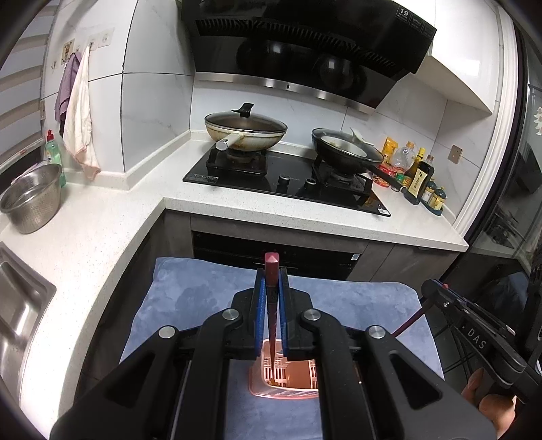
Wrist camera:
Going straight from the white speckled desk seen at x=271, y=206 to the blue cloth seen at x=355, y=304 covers 13.9 inches.
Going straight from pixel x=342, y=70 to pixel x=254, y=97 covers 17.2 inches.
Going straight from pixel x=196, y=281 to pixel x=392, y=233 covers 23.9 inches.
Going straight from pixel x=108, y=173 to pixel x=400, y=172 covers 50.5 inches.
